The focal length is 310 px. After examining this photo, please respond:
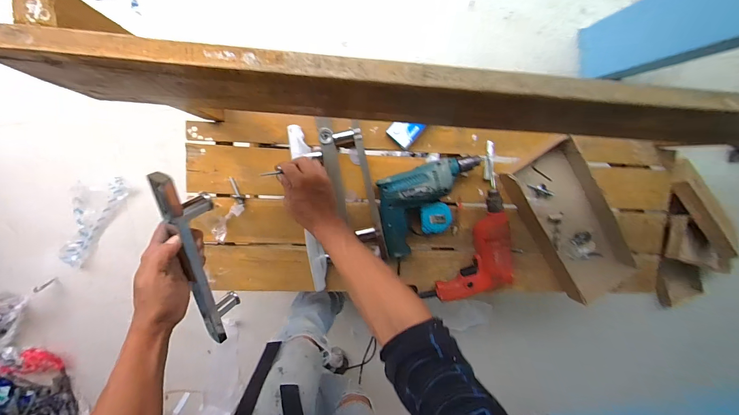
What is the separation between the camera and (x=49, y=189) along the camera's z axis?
96.0cm

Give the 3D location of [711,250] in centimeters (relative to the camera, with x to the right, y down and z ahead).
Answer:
(129.4, 16.3, 119.2)

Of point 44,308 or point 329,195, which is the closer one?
point 329,195

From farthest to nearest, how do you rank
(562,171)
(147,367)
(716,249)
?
(716,249)
(562,171)
(147,367)

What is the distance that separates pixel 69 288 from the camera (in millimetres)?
1028

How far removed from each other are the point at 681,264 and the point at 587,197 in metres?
0.902

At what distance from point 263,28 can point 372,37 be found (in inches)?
14.50

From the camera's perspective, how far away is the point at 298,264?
2.192ft

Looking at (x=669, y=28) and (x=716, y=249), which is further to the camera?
(x=716, y=249)

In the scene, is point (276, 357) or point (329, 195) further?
point (276, 357)

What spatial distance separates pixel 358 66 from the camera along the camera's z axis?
271 millimetres

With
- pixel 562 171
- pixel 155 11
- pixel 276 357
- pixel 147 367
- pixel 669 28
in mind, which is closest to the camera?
pixel 147 367

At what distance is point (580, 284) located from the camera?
2.661 ft

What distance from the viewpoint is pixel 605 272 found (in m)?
0.769

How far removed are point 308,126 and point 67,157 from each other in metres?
0.846

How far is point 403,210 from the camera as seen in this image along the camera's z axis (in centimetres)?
62.8

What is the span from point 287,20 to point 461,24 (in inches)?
22.95

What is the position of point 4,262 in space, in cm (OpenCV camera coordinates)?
(-116.7, 17.5, 100.6)

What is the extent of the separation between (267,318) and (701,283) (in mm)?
1739

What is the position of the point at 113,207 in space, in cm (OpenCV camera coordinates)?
(-82.0, 0.1, 100.7)

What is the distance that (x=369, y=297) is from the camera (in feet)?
1.452

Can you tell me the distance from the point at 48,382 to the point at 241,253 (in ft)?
3.249

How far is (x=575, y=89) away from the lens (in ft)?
0.981
